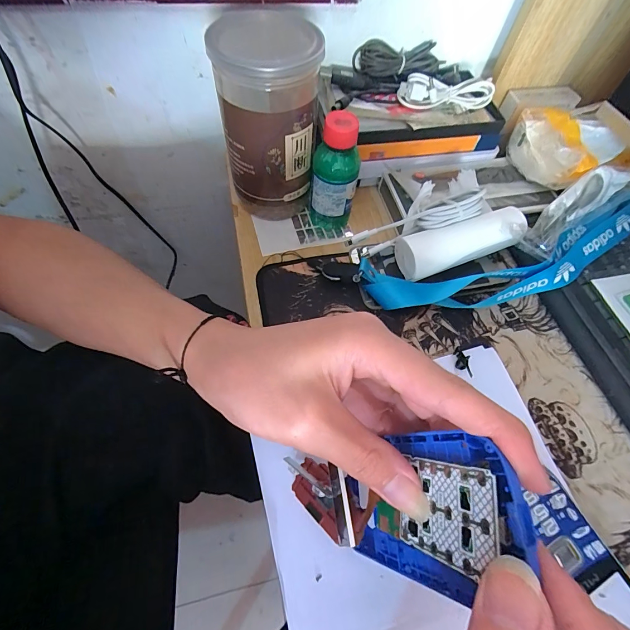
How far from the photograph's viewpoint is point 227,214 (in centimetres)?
49.2

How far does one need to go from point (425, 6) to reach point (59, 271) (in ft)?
1.309

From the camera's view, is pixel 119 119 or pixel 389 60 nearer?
pixel 389 60

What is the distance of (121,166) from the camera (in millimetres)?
405

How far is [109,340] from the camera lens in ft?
0.733

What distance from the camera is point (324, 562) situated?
0.214m

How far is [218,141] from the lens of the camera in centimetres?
39.8

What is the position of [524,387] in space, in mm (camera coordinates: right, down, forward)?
(172, 59, 276)

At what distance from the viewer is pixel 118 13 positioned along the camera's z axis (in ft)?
0.811

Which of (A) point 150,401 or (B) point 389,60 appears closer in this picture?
(B) point 389,60

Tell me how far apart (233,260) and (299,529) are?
43.8 centimetres

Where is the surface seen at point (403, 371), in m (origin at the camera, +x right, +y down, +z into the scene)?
(0.036, 0.023, 0.139)

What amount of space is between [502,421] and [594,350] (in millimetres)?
234

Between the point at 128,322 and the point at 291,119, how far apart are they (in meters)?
0.185

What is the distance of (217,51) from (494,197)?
0.282 m

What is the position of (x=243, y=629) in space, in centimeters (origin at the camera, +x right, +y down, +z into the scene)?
(-16.5, 72.6, 78.0)

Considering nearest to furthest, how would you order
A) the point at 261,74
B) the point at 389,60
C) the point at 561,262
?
1. the point at 261,74
2. the point at 561,262
3. the point at 389,60

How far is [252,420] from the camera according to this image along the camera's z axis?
15.2 cm

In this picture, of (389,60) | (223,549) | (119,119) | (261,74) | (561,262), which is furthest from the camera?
(223,549)

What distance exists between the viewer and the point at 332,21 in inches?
11.70

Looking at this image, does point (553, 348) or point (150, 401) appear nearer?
point (553, 348)

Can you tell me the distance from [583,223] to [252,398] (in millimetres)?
365

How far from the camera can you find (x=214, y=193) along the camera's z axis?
0.454 m
